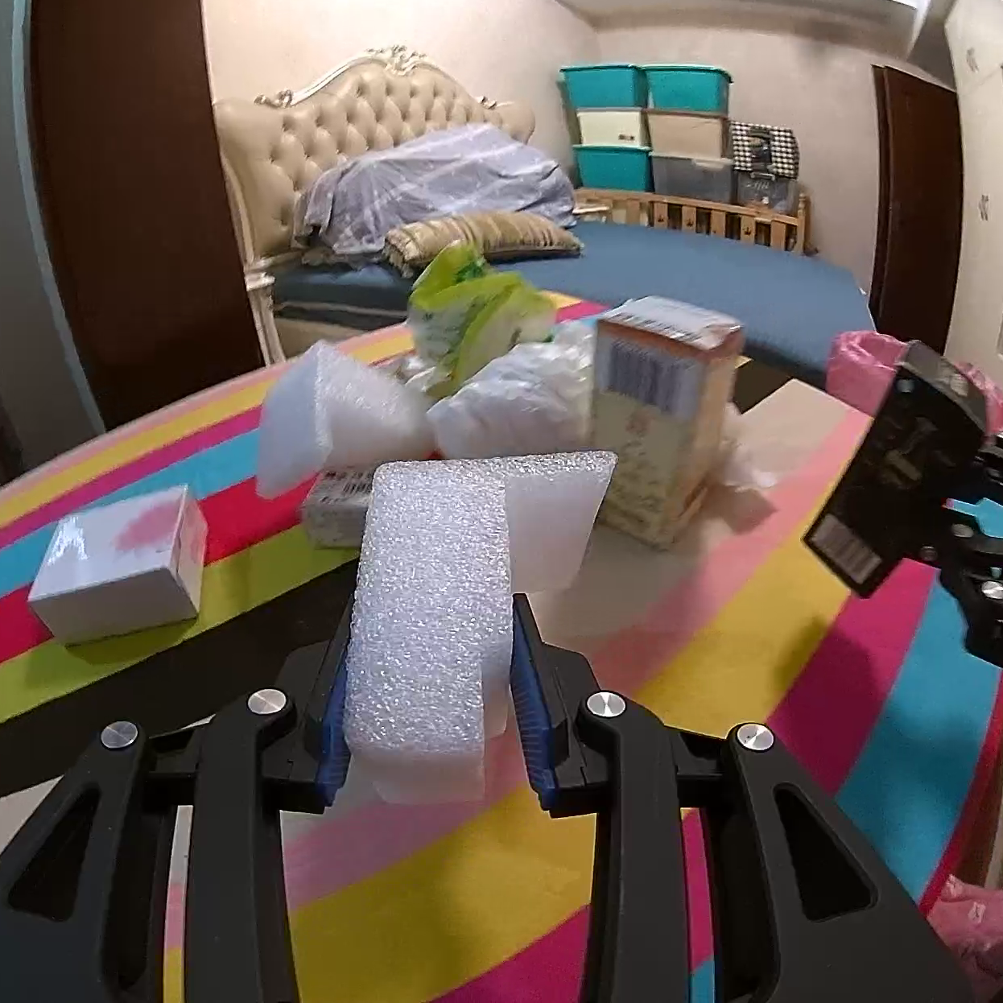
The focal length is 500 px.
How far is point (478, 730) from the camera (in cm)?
8.5
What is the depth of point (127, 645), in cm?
19.6
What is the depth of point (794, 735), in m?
0.130
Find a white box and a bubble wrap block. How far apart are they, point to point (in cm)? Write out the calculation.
White box: at (123, 565), depth ~ 19.3 cm
Bubble wrap block: at (333, 412), depth ~ 20.8 cm
Offset across the image ~ 12.1 cm
Depth offset = 20.8 - 19.3 = 1.5 cm
Distance = sqrt(offset across the image**2 + depth offset**2) = sqrt(12.1**2 + 1.5**2) = 12.2 cm
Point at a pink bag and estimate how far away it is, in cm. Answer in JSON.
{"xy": [856, 357], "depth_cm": 31.7}
